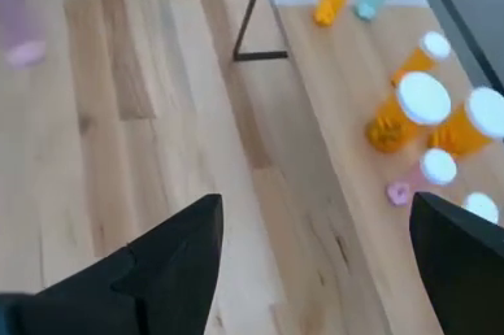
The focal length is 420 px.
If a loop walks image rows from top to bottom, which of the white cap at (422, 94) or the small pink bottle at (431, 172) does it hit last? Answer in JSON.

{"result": "the small pink bottle"}

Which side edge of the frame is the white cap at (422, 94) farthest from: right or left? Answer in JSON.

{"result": "left"}

